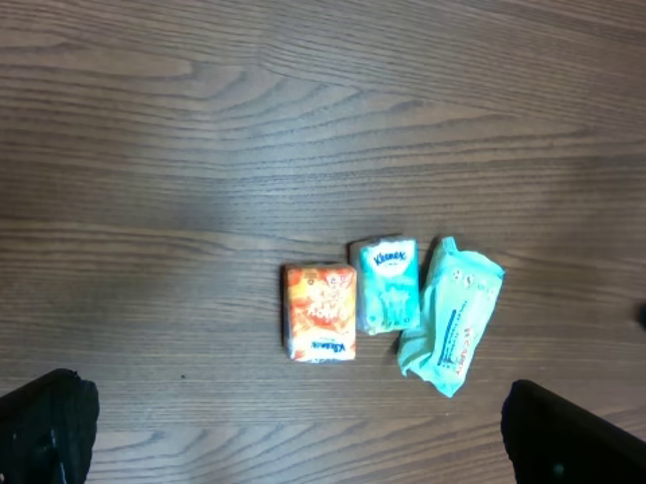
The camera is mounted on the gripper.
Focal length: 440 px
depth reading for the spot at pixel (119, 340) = 317 mm
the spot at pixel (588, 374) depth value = 470 mm
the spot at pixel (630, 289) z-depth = 470 mm
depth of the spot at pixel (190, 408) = 342 mm
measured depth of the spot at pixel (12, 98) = 274 mm
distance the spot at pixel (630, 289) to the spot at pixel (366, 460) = 325 mm
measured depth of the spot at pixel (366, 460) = 401 mm
